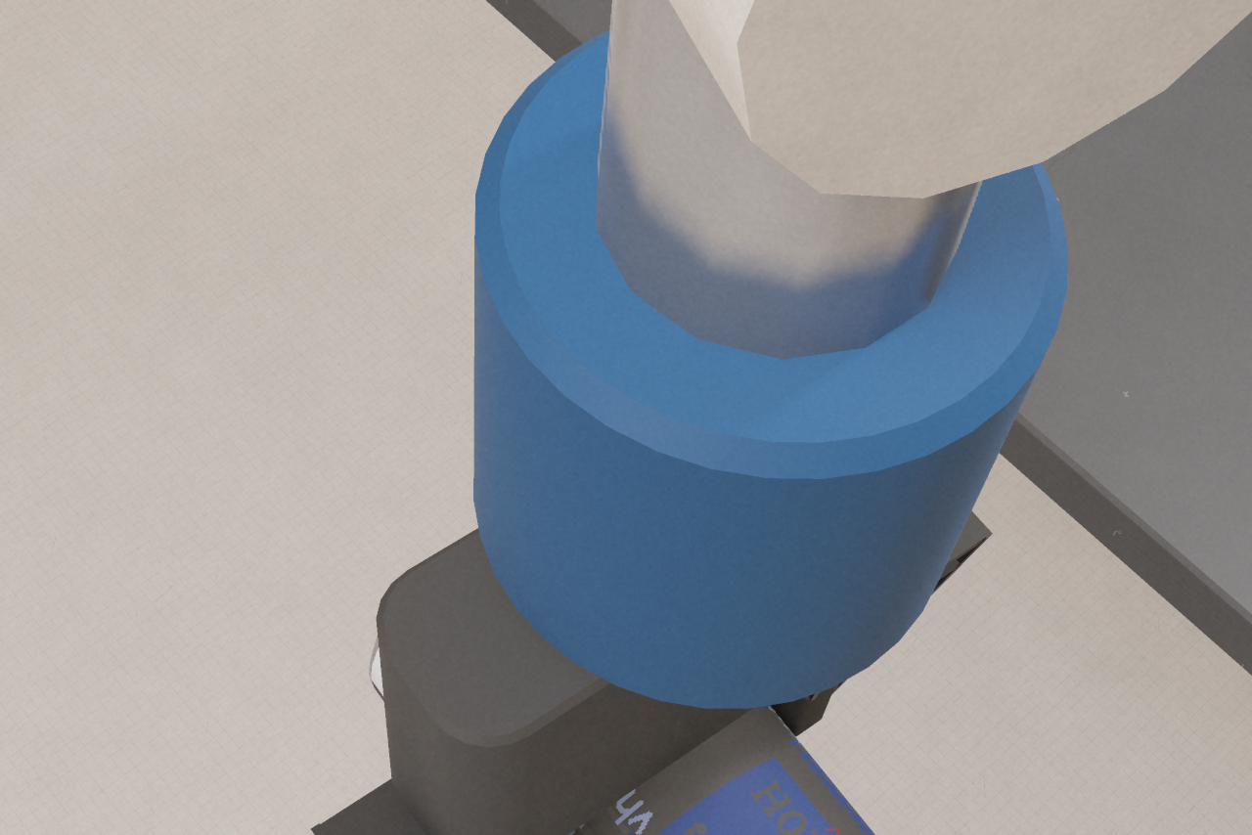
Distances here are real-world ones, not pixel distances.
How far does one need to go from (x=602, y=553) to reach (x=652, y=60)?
0.240 ft

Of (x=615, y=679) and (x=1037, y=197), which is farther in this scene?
(x=615, y=679)

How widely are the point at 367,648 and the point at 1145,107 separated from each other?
37.90 inches

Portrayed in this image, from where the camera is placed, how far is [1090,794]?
1548 millimetres

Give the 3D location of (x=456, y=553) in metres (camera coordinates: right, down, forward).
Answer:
(-0.025, 0.020, 0.278)

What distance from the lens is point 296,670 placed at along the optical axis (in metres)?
1.573

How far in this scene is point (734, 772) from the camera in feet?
1.207

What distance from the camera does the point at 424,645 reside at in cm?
27.0

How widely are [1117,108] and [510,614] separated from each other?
0.131 meters

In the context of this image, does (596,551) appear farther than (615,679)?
No

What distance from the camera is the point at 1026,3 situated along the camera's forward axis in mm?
156

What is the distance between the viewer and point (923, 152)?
6.61 inches

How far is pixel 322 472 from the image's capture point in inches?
66.03

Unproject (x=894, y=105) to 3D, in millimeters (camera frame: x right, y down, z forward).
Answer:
(23, -27, 160)

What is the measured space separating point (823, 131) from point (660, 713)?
0.516ft

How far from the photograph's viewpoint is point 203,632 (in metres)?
1.588

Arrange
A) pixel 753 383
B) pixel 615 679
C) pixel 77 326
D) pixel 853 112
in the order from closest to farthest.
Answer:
pixel 853 112 < pixel 753 383 < pixel 615 679 < pixel 77 326

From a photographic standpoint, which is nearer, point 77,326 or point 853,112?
point 853,112

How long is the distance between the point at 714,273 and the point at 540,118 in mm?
40

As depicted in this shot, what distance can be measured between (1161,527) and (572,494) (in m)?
0.503

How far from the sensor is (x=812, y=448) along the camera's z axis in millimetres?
209

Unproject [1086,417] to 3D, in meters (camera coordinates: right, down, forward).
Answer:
(0.176, 0.000, 0.712)

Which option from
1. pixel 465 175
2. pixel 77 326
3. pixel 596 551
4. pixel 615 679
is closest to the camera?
pixel 596 551
